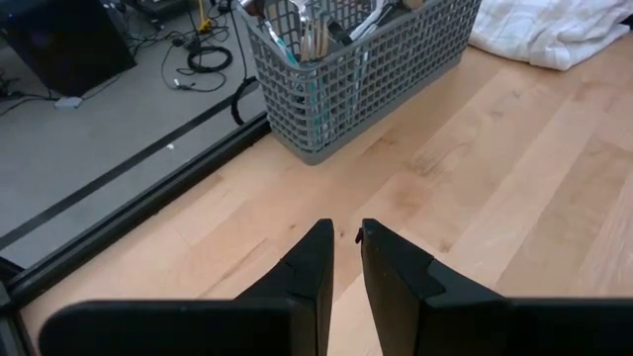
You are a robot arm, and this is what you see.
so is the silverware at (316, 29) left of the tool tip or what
yep
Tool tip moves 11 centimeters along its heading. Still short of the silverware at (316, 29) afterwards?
yep
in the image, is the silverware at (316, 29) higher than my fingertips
yep
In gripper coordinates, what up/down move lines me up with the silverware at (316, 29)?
8.2 centimeters up
